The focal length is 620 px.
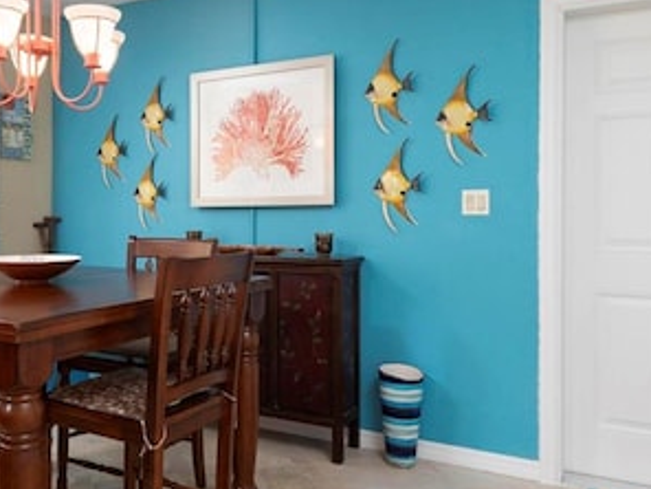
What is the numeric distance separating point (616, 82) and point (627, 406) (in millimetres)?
1389

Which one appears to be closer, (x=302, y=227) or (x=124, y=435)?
(x=124, y=435)

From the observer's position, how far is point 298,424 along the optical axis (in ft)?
10.8

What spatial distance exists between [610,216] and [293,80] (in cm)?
160

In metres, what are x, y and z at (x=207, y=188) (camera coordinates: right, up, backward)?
(-0.69, 0.32, -3.53)

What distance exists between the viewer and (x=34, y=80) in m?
1.94

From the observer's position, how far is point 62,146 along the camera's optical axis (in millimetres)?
3922

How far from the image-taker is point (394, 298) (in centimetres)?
320

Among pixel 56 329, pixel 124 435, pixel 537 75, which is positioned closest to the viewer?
pixel 56 329

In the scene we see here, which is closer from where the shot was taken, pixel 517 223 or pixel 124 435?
pixel 124 435

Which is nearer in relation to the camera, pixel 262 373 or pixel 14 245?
pixel 262 373

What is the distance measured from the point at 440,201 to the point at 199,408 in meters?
1.75

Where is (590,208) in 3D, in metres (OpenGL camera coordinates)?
(1.12, 0.16, -3.01)

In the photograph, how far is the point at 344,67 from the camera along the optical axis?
326cm

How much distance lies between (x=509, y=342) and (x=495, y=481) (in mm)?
606

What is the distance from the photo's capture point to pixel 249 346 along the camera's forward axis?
7.23 feet

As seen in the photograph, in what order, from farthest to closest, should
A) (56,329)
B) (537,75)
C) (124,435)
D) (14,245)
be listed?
(14,245) → (537,75) → (124,435) → (56,329)

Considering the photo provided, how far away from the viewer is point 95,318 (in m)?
1.43

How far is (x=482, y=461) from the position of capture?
120 inches

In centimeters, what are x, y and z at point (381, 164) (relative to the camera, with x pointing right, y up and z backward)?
(25, 40, -321)

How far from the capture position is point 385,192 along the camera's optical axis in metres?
3.19

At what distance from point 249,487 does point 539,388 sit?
1418 millimetres

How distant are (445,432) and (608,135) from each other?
1.51 meters
